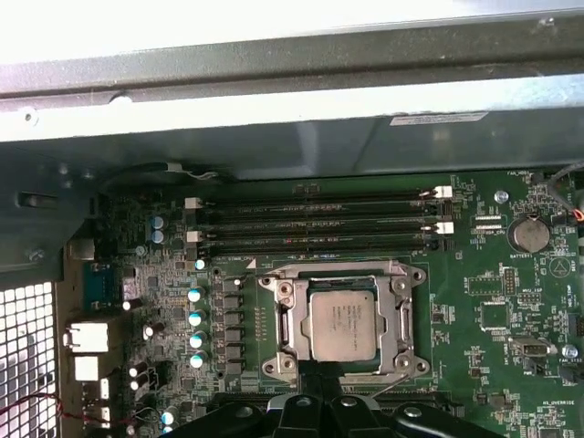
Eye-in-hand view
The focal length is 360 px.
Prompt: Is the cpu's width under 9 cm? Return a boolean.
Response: true

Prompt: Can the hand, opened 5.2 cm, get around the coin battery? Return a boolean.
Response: true

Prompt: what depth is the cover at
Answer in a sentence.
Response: In camera coordinates, the cover has a depth of 21.9 cm.

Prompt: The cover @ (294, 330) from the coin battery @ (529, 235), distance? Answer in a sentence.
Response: The vector from the cover to the coin battery has a length of 15.1 cm.

